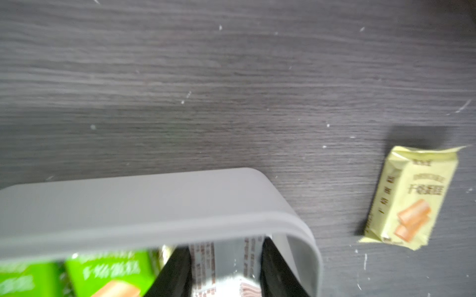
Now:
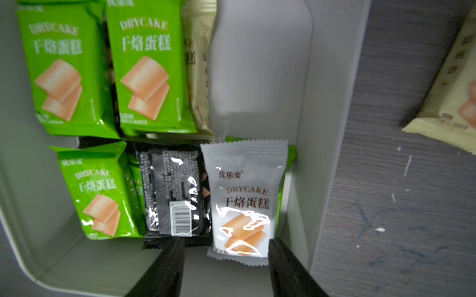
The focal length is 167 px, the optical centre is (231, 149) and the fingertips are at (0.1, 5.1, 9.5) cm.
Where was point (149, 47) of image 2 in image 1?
[115, 273]
